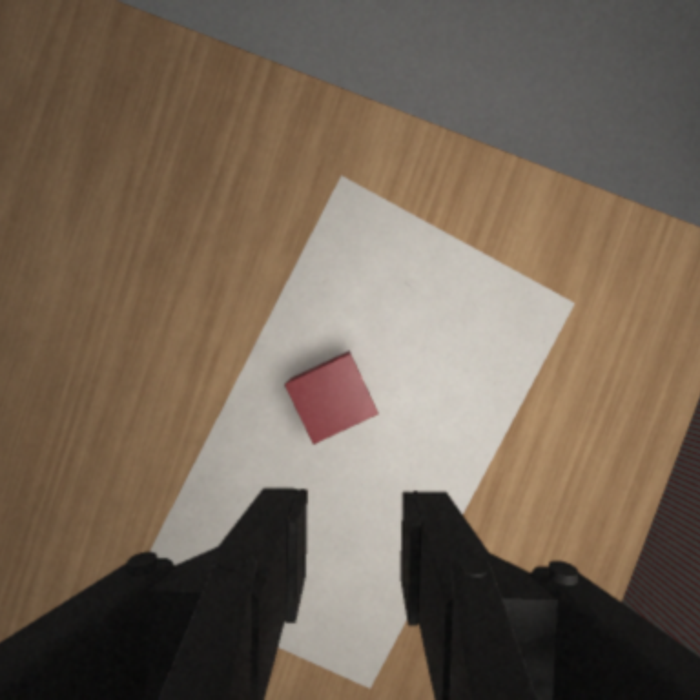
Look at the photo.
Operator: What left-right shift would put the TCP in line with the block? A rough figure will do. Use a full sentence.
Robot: Measured left/right from the fingertips, the block sits 2 cm to the left.
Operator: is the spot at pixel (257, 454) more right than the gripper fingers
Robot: No
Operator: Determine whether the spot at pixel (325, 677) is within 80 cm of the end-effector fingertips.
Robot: Yes
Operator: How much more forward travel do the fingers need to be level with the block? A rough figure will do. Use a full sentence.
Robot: For the fingertips to be even with the block, the arm must advance 21 cm.
